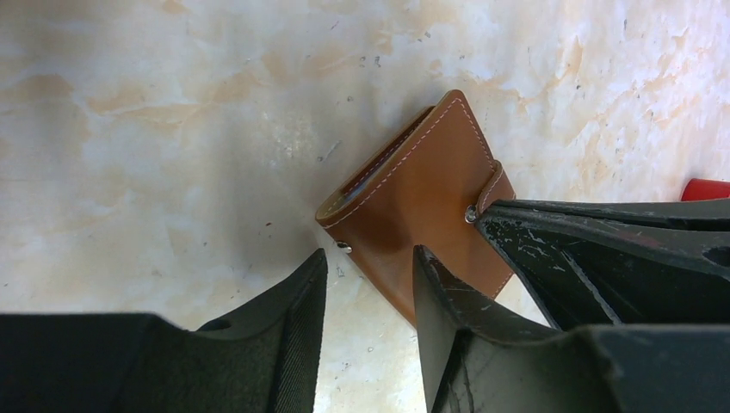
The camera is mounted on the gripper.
Operator: Judge whether the spot at (271, 126) lies more than 6 cm away from the camera.
Robot: yes
Operator: For this image, determine the depth of the spot at (91, 166). [cm]
Robot: approx. 11 cm
Operator: Check which of the spot at (283, 385) and the spot at (350, 303) is farther from the camera.
Robot: the spot at (350, 303)
